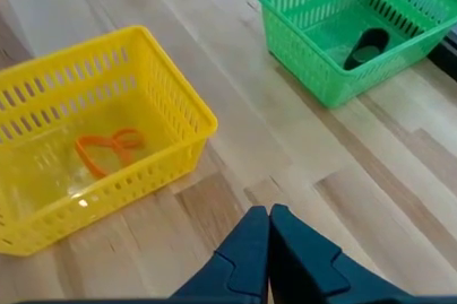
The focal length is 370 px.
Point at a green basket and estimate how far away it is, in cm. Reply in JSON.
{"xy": [365, 17], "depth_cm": 37.2}
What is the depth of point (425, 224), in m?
0.259
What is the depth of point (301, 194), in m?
0.266
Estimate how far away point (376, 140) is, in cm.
29.6
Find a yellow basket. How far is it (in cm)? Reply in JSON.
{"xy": [59, 136], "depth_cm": 27.6}
